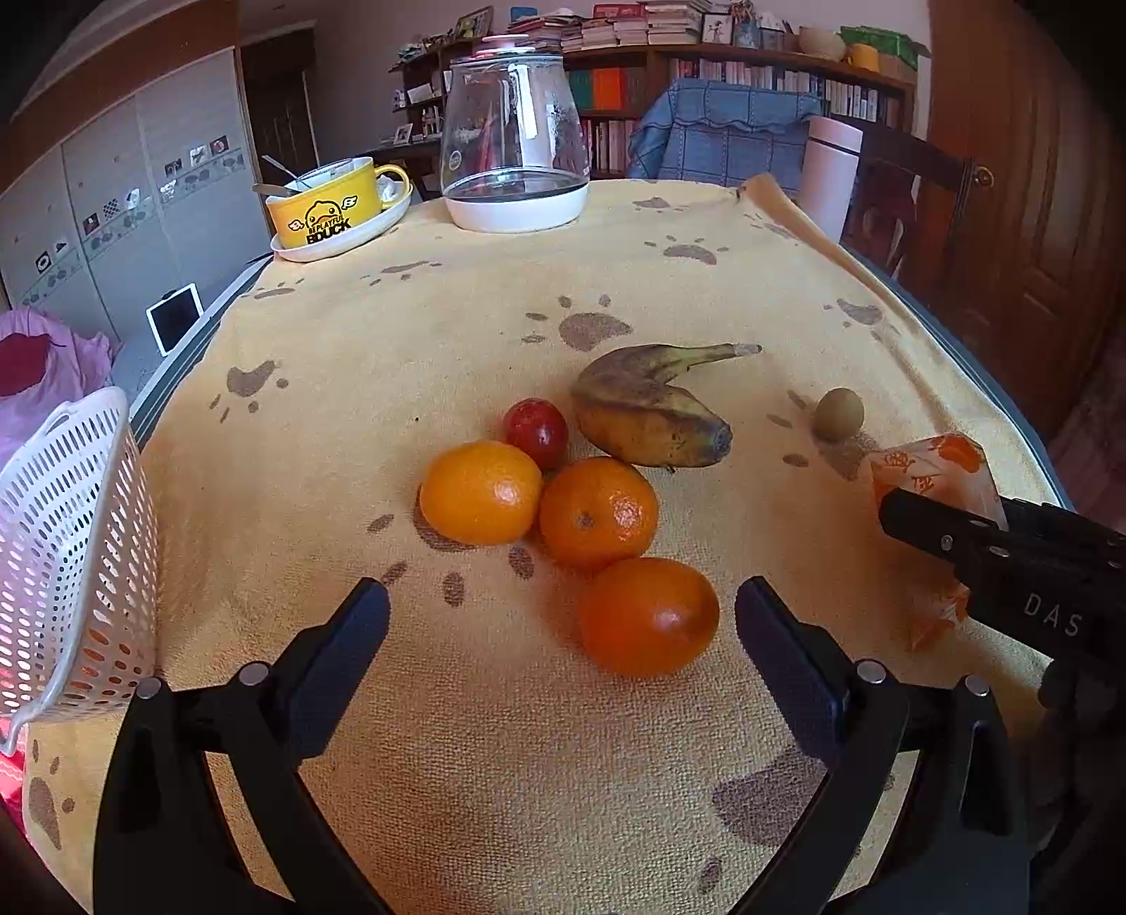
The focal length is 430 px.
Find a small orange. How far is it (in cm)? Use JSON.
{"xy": [478, 493], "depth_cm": 13.9}
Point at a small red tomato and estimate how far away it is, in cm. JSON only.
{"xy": [533, 424], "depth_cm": 16.7}
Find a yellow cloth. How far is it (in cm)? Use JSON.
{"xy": [490, 773], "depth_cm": 10.2}
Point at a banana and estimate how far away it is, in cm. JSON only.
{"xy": [642, 421], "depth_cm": 12.4}
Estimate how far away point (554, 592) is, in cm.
14.6
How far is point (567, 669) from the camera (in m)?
0.126
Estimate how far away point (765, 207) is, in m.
0.419
